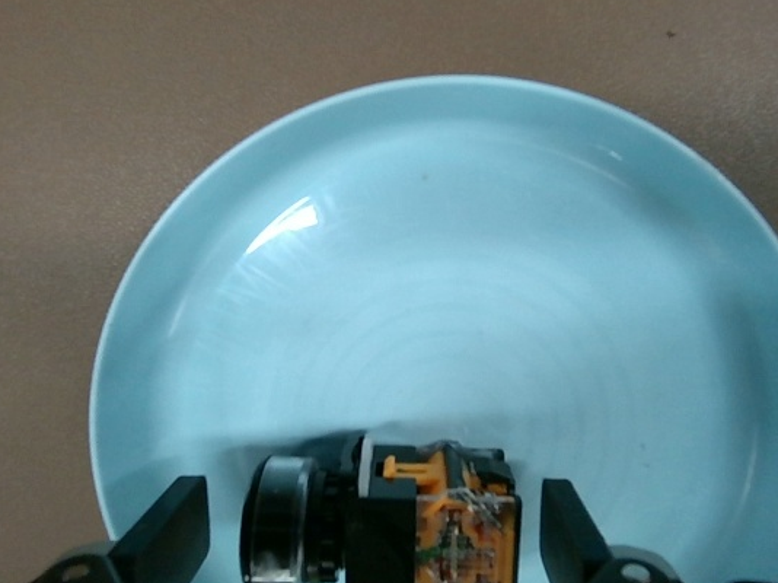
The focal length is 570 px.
The separation between the fingertips and the orange switch at (434, 538) measures 1.3 in.
Measured from the fingertips, the blue plate at (522, 276) is 3.1 in away.
